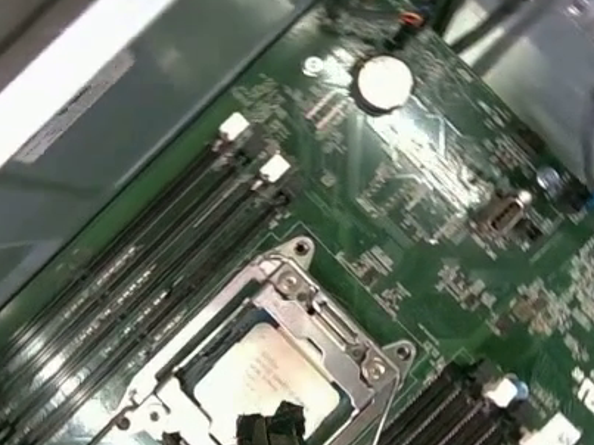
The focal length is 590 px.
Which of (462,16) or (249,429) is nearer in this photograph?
(249,429)

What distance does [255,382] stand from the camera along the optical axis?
21.6 centimetres

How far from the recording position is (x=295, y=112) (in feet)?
0.738

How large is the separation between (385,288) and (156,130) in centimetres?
10.5

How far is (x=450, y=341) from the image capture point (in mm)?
234

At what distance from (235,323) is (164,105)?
8.8 centimetres

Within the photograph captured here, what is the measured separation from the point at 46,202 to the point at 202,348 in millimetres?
89

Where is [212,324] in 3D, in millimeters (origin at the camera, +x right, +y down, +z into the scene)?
(-32, 38, 218)

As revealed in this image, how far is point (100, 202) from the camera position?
0.684 feet

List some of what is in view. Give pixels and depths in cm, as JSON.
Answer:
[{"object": "cpu", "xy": [261, 376], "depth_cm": 21.6}]

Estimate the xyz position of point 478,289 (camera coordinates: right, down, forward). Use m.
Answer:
(0.070, 0.026, 0.236)

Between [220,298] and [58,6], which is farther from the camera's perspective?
[220,298]

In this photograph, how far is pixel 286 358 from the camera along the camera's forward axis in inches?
8.55

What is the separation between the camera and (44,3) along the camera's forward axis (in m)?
0.068

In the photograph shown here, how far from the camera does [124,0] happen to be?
0.070m

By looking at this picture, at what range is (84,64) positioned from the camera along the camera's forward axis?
0.069 metres

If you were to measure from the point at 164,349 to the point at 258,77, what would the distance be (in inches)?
4.32

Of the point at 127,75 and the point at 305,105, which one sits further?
the point at 305,105
